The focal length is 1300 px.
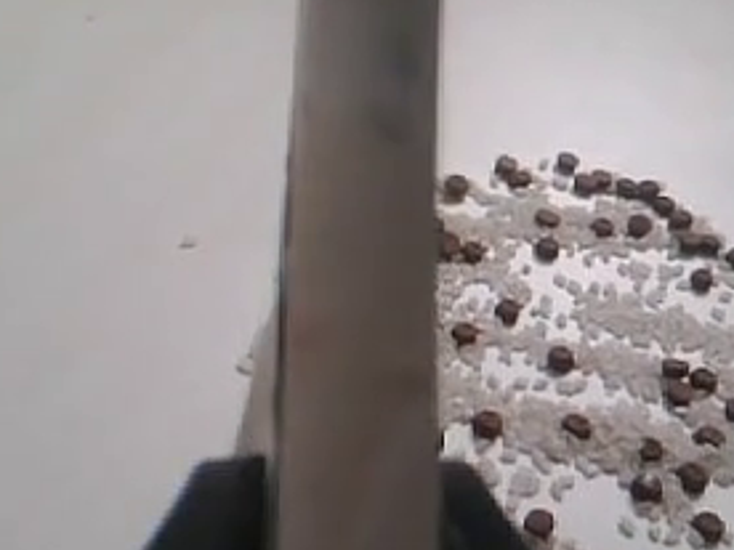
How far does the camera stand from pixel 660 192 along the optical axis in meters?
0.445

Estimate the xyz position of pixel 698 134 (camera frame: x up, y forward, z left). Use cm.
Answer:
(5.2, 48.1, -12.1)

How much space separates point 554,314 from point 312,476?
0.305m

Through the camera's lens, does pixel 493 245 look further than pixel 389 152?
Yes

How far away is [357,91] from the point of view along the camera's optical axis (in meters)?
0.092

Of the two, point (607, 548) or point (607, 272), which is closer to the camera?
point (607, 548)

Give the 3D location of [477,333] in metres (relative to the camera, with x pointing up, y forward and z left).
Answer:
(-0.016, 0.369, -0.031)

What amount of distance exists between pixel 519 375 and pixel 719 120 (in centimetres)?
18.2

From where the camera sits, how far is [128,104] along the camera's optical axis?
0.429 m

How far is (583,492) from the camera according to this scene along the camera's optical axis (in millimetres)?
333

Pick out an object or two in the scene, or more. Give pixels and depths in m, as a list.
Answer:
- pale handle (365, 160): 0.091 m

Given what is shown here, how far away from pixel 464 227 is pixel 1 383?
0.503ft

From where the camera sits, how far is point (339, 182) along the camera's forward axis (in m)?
0.091

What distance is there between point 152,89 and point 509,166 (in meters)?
0.123

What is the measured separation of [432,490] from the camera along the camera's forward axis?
0.086 metres

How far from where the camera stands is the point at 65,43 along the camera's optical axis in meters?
0.450

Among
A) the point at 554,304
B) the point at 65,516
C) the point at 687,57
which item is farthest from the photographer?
the point at 687,57

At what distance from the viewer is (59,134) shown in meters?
0.409
